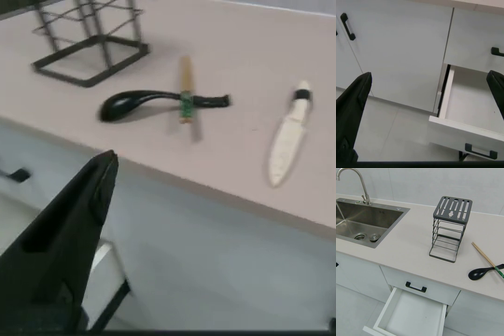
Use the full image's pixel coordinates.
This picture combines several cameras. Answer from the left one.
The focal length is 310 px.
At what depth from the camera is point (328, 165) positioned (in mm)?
296

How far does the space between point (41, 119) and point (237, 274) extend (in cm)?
31.7

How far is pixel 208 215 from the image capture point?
1.119 feet

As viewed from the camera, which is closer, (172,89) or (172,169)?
(172,169)

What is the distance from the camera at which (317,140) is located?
0.326 metres

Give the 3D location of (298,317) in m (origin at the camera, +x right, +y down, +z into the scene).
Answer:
(0.176, 0.204, 0.388)

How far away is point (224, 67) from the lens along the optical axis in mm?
471

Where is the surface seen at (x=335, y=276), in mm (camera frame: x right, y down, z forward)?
(176, 115, 296)

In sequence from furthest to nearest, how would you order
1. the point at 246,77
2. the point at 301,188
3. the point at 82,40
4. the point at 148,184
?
the point at 82,40 → the point at 246,77 → the point at 148,184 → the point at 301,188

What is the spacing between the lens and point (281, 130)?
32.9 centimetres

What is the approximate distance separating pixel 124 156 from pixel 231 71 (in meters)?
0.235

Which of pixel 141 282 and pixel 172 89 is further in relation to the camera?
pixel 141 282

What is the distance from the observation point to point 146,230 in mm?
446

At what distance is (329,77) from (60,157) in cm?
40.3

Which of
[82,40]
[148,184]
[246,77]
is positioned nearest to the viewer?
[148,184]

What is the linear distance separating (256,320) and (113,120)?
0.366 meters

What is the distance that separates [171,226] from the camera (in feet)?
1.319

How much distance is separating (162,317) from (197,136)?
493mm

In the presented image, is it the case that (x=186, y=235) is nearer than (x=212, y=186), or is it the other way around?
(x=212, y=186)

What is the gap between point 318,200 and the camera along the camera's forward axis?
0.267m

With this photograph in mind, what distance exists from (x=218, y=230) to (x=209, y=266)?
96 millimetres

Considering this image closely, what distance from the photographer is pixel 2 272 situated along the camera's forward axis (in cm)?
7.3

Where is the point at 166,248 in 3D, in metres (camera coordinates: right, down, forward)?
(-0.001, 0.119, 0.452)
